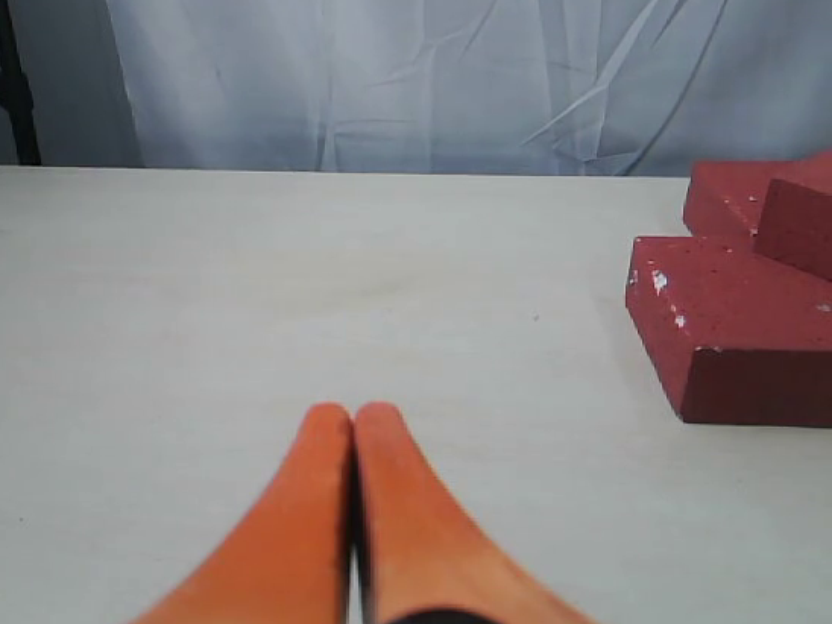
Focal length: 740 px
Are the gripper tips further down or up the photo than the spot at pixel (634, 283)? down
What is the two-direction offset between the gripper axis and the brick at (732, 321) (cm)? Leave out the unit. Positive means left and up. -19.7, -9.1
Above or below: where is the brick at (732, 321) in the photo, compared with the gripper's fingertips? above
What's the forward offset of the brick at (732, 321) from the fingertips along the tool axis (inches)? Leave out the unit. 9.9
